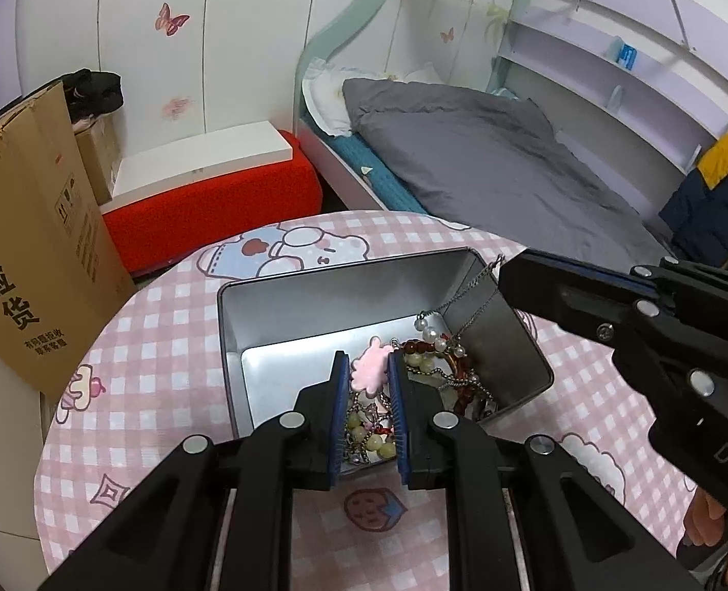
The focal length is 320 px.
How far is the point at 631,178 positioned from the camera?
983 mm

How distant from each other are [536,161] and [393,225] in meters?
0.978

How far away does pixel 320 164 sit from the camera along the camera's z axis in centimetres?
107.5

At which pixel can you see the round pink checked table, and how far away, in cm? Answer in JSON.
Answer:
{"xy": [162, 354], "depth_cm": 17.3}

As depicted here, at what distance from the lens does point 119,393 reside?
0.492 ft

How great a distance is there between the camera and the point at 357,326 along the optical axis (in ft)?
0.680

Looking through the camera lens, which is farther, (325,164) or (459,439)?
(325,164)

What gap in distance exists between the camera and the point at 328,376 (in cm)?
18.7

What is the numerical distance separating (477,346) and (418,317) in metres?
0.047

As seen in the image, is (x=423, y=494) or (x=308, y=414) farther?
(x=423, y=494)

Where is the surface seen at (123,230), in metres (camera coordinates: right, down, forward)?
(-0.749, -0.190, 0.764)

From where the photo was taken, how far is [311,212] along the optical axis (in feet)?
3.812

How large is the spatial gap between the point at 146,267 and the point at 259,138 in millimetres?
607

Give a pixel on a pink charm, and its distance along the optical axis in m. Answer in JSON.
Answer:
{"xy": [368, 369], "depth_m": 0.124}

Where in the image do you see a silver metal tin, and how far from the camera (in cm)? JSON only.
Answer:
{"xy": [315, 292], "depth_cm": 16.2}

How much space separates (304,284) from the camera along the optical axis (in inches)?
6.05

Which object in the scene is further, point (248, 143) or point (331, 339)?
point (248, 143)

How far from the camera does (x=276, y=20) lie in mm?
786

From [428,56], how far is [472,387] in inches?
61.26

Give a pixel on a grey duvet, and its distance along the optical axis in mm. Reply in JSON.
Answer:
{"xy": [494, 149], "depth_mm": 913}

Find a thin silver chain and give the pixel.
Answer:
(461, 294)

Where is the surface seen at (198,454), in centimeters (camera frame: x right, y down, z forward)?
(-4.0, 3.9, 6.3)
